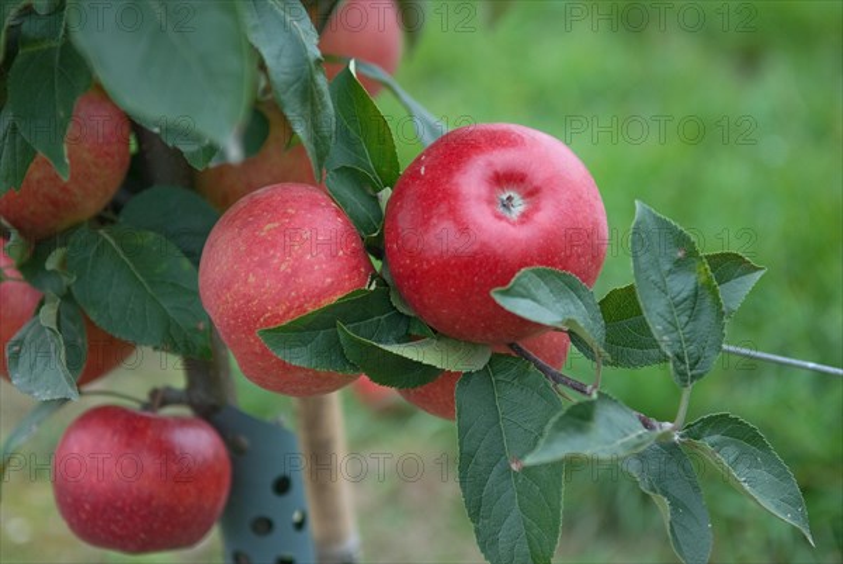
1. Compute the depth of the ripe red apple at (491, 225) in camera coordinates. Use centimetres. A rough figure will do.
58 centimetres
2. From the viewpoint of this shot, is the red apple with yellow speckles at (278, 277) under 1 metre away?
yep
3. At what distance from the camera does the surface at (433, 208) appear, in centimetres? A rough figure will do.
58 centimetres
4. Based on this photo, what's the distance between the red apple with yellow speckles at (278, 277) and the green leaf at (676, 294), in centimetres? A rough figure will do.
14 centimetres
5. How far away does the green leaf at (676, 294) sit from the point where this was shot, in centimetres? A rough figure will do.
56 centimetres
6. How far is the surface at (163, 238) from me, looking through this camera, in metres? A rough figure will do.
0.67 metres
